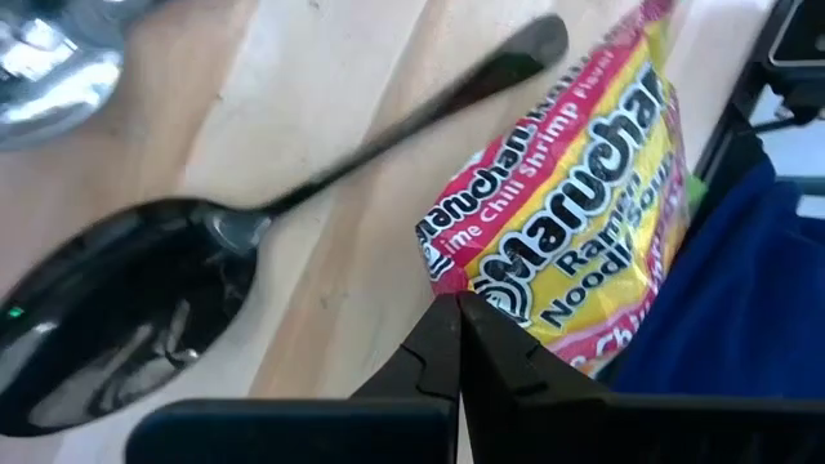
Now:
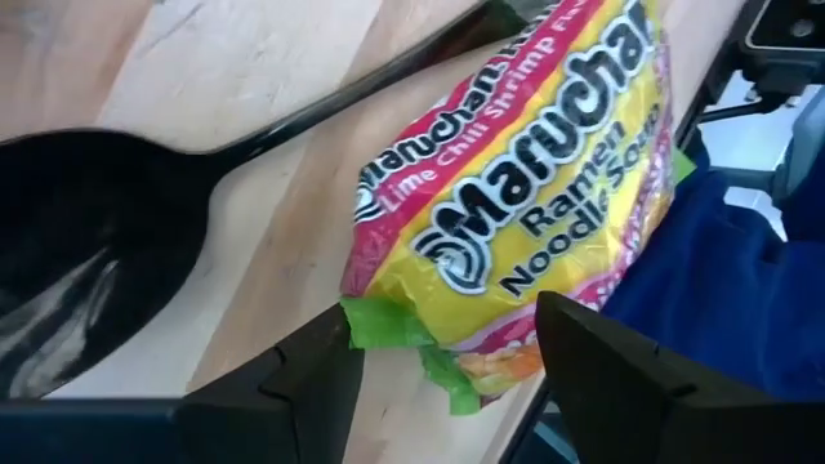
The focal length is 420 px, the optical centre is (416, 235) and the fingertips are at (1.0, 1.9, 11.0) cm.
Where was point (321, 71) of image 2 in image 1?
[344, 135]
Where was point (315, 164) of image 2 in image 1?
[344, 210]
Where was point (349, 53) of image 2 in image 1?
[368, 116]
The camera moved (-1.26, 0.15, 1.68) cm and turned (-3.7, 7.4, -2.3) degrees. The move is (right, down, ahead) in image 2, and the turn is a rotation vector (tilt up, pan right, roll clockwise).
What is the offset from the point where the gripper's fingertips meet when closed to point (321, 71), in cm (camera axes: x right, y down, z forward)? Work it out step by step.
In image 1: (344, 135)
Lens distortion: small
Without the rotation = (344, 135) rotated by (3.7, -7.4, 2.3) degrees = (290, 98)
Disparity in x = 290 - 321 = -31 px
Pixels from centre = 290 - 416 = -126 px
Depth = (focal length × move right - pixels from centre × move ahead) / disparity = (420 × (-1.26) - (-126) × 1.68) / (-31) = (-529.2 - (-211.68)) / (-31) = -317.52 / (-31) = 10.2 cm
Right of the camera = (x - centre x) × depth / focal length = (321 - 416) × 10.2 / 420 = -2.3 cm
Down from the camera = (y - centre y) × depth / focal length = (71 - 235) × 10.2 / 420 = -4.0 cm
From the fingertips = (right, down, depth) - fingertips = (-2.3, -4.0, 10.2) - (1.0, 1.9, 11.0) = (-3.3, -5.9, -0.8) cm
Is that point where the fingertips would close? no
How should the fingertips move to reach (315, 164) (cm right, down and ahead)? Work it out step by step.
In image 1: (344, 210)
Lens distortion: small
Without the rotation = (344, 210) rotated by (3.7, -7.4, 2.3) degrees = (288, 177)
Disparity in x = 288 - 315 = -27 px
Pixels from centre = 288 - 416 = -128 px
Depth = (focal length × move right - pixels from centre × move ahead) / disparity = (420 × (-1.26) - (-128) × 1.68) / (-27) = (-529.2 - (-215.04)) / (-27) = -314.16 / (-27) = 11.6 cm
Right of the camera = (x - centre x) × depth / focal length = (315 - 416) × 11.6 / 420 = -2.8 cm
Down from the camera = (y - centre y) × depth / focal length = (164 - 235) × 11.6 / 420 = -2.0 cm
From the fingertips = (right, down, depth) - fingertips = (-2.8, -2.0, 11.6) - (1.0, 1.9, 11.0) = (-3.8, -3.9, 0.6) cm
Is that point where the fingertips would close? no
